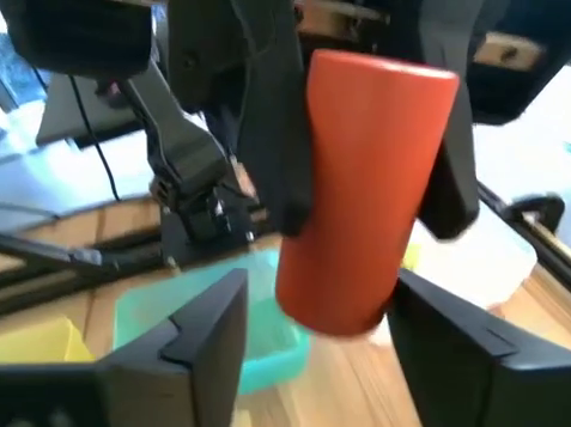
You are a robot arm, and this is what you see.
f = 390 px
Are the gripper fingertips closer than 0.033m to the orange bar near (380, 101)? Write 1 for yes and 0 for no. 0
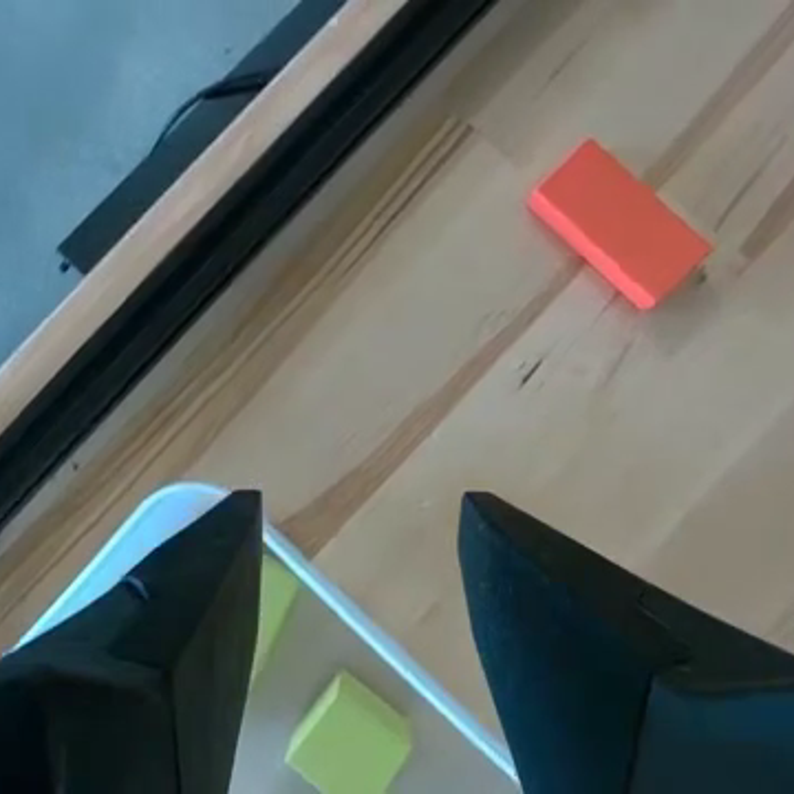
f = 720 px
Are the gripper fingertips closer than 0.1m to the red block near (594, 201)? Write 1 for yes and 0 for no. 0
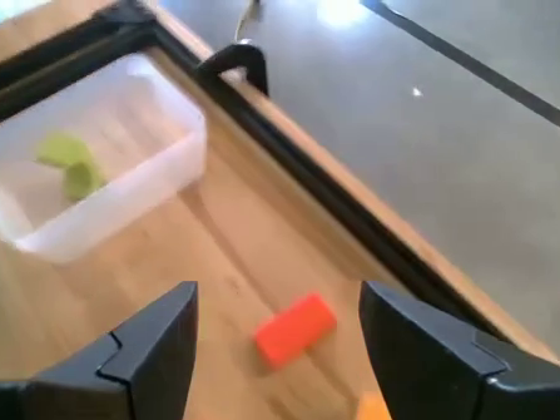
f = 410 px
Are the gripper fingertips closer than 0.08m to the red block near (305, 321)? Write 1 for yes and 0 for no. 0
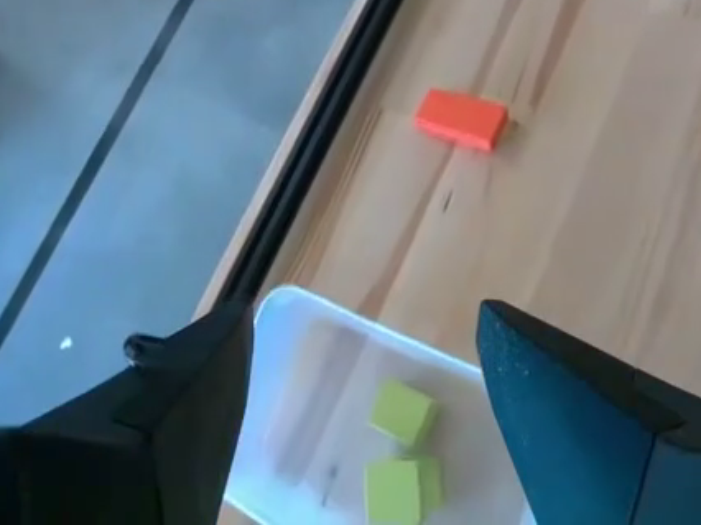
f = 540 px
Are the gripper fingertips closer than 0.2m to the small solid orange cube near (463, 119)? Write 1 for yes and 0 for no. 0
